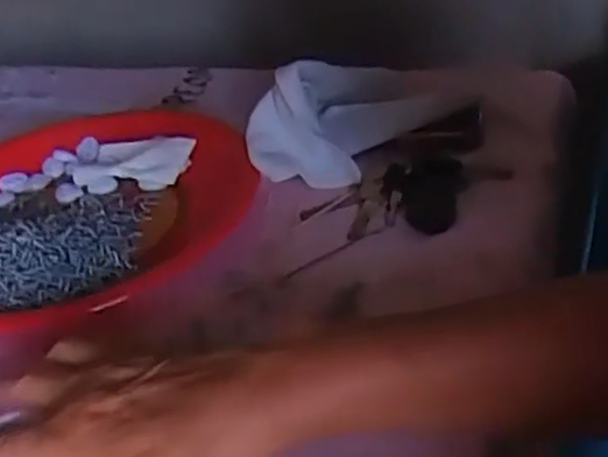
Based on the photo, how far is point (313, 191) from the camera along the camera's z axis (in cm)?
56.6

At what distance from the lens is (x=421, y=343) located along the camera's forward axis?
32.9 centimetres

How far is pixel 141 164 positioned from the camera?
600mm

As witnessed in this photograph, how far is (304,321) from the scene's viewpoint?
0.463 metres

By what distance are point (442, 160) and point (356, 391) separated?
285 millimetres

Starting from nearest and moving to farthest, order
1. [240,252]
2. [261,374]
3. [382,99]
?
[261,374]
[240,252]
[382,99]

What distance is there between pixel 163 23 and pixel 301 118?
2.905 feet

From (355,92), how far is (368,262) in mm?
182

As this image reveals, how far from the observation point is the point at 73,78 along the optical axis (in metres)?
0.794

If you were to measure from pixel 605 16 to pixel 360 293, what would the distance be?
22.95 inches

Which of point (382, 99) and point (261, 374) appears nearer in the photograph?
point (261, 374)

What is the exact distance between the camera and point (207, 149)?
0.623 metres

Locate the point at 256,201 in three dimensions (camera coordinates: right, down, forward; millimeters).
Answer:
(-32, -19, 557)

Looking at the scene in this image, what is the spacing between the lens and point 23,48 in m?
1.404

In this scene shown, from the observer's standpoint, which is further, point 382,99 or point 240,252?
point 382,99

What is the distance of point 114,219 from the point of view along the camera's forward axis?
565mm

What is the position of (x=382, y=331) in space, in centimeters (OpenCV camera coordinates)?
(3.4, 4.4, 33.6)

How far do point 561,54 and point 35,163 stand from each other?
0.567 meters

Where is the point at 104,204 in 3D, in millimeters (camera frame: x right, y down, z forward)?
(-142, -17, 580)

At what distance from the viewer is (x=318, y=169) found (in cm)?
57.2

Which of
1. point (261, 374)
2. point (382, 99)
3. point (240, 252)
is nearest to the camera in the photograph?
point (261, 374)

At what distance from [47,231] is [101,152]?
107 millimetres
